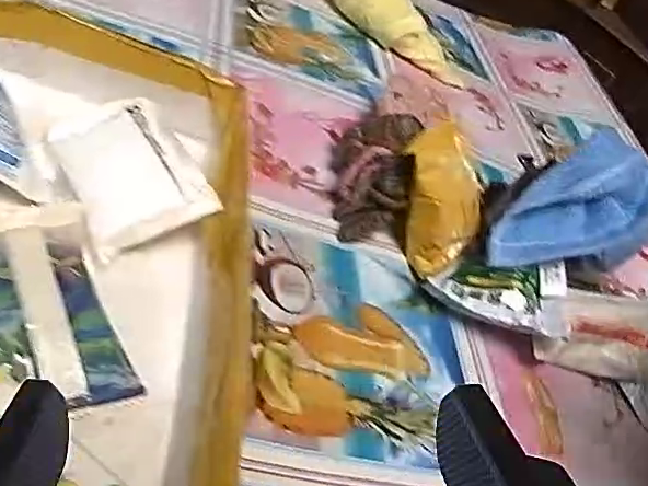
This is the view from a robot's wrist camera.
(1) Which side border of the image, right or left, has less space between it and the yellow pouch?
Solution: right
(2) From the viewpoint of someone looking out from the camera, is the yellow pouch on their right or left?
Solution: right
